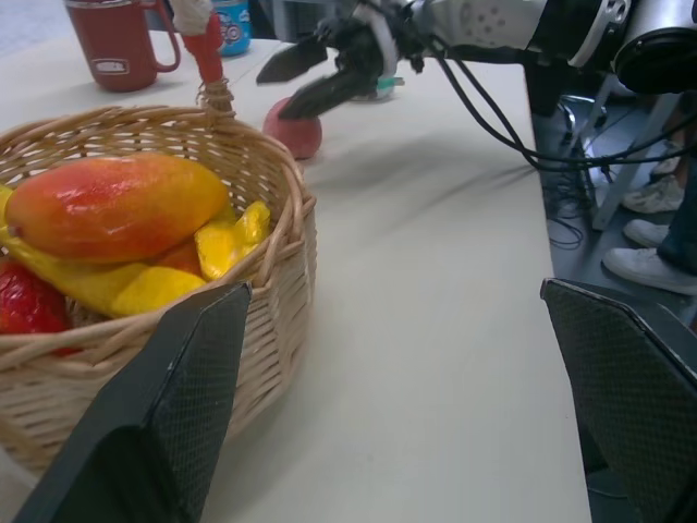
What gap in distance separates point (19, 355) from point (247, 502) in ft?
0.356

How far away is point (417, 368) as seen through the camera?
9.56 inches

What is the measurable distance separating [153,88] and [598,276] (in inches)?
47.74

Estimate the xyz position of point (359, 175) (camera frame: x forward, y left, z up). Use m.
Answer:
(0.396, -0.011, 0.080)

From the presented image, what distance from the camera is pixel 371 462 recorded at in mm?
201

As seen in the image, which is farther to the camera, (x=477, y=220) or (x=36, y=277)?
(x=477, y=220)

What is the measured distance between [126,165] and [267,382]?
0.406 ft

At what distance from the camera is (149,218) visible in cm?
20.5

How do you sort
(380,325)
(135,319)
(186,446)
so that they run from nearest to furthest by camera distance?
(186,446) < (135,319) < (380,325)

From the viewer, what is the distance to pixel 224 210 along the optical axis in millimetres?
249

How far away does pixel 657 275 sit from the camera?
1162 mm

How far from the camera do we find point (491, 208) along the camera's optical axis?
366mm

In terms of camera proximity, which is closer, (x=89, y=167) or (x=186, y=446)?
(x=186, y=446)

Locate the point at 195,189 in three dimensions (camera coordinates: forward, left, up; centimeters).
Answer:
(22.7, 8.0, 3.9)

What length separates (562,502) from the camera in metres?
0.191

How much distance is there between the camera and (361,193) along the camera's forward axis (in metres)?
0.375

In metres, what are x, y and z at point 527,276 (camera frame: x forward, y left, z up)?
(0.306, -0.128, -0.010)

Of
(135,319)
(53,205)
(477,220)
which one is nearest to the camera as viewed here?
(135,319)

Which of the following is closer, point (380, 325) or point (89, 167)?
point (89, 167)

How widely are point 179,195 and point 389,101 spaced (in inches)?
14.69

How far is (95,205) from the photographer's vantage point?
0.191m

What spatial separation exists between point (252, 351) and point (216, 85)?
160 millimetres

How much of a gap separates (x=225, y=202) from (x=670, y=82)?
1.095 feet
